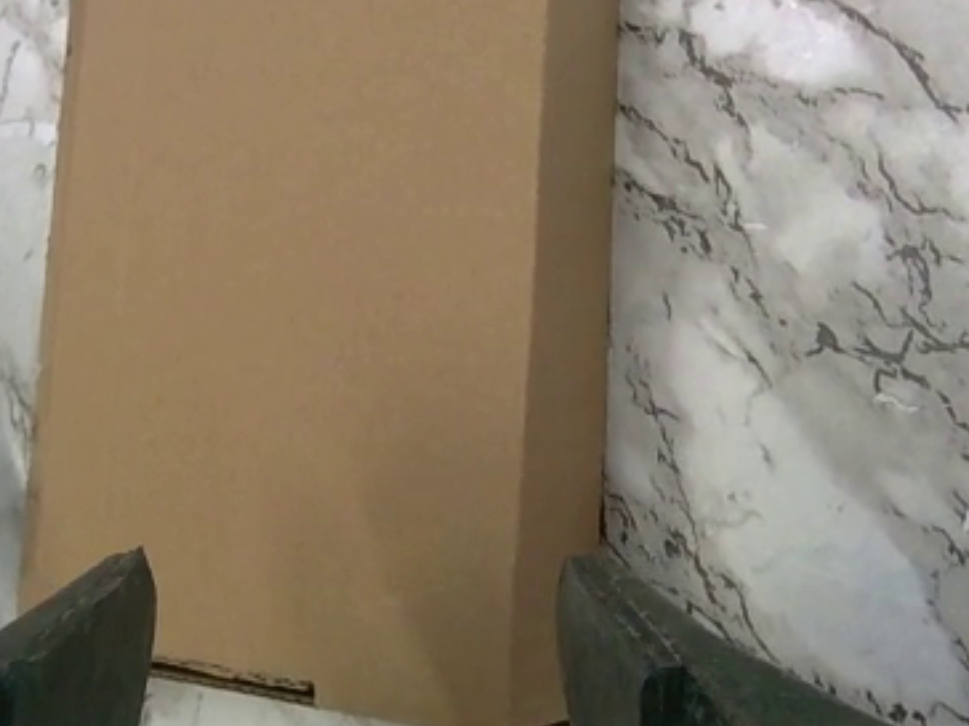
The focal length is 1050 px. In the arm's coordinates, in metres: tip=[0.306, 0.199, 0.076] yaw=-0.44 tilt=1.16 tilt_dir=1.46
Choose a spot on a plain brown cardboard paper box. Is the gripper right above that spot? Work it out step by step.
Plain brown cardboard paper box: pixel (328, 259)
Going straight down, the gripper lands at: (466, 579)
Error right in the image ≈ -0.029 m
Error up in the image ≈ 0.062 m
Image right, in the arm's axes = (cos(yaw), sin(yaw)) = (cos(-0.44), sin(-0.44)) = (0.905, -0.426)
Image up, in the arm's axes = (-sin(yaw), cos(yaw)) = (0.426, 0.905)
Move = error right * image right + error up * image up = -0.029 * (0.905, -0.426) + 0.062 * (0.426, 0.905) = (0.000, 0.068) m
New position = tip + move = (0.306, 0.199) + (0.000, 0.068) = (0.306, 0.267) m
Distance to move = sqrt(0.000^2 + 0.068^2) = 0.068 m
Lined up (within 0.02 m)? 0.068 >= 0.02, so no
